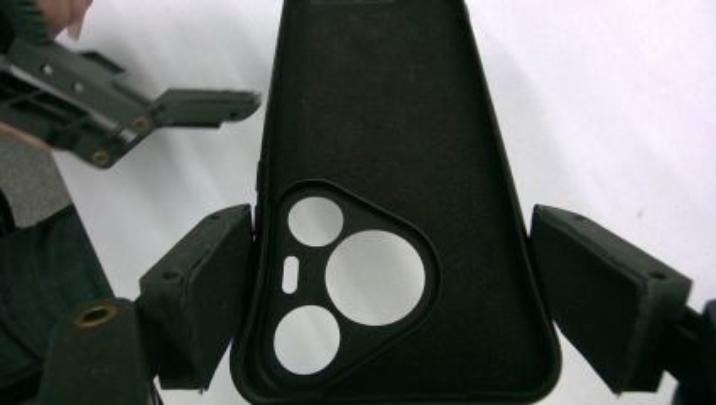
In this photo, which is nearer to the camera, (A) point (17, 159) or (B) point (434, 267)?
(B) point (434, 267)

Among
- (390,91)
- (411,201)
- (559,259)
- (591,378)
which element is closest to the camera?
(559,259)

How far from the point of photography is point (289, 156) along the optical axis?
0.396ft

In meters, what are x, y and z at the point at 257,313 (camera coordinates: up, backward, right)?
(-0.028, -0.092, -0.025)

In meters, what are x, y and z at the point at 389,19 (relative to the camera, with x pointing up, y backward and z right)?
(0.081, -0.161, 0.014)

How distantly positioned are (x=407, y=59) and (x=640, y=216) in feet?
0.581

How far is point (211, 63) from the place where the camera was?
0.244 metres

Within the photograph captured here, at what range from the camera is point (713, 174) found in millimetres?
220

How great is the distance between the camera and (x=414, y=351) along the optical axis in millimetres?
90

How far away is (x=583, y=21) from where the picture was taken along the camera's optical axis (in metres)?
0.242

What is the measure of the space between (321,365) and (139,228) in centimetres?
13.7

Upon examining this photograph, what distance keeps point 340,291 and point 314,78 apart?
0.403 ft

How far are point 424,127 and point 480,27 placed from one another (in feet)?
0.521

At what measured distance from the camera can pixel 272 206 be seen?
111 millimetres

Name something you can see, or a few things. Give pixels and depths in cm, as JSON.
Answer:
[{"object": "case", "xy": [380, 118], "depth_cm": 13.0}]

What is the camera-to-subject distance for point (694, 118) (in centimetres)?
22.7

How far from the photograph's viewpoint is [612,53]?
0.779ft

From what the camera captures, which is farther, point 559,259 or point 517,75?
point 517,75
